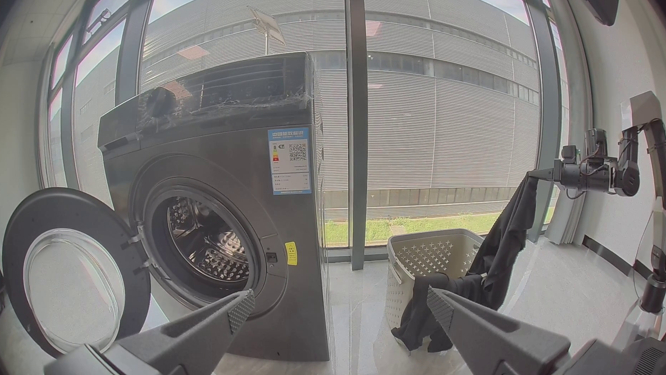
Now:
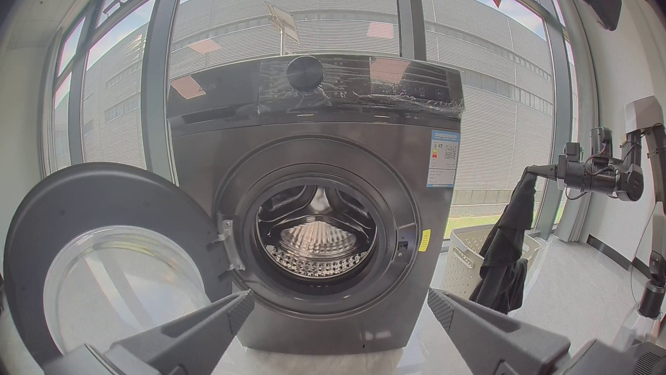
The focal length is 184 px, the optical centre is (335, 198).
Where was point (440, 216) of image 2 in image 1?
[305, 226]
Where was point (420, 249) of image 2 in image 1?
[290, 262]
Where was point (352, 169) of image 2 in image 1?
[203, 180]
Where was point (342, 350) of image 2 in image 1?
[261, 353]
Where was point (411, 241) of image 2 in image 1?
[279, 253]
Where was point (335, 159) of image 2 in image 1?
[189, 172]
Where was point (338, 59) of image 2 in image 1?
[181, 82]
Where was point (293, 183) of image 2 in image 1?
[167, 195]
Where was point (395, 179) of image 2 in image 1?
[240, 188]
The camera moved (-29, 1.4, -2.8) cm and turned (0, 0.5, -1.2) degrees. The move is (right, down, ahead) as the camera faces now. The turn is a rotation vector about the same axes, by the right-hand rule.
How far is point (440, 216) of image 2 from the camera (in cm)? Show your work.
Match in image 1: (305, 226)
Lens distortion: too large to triangulate
Estimated depth ≈ 36.5 cm
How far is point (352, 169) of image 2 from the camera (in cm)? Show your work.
Match in image 1: (203, 180)
Lens distortion: too large to triangulate
Estimated depth ≈ 33.7 cm
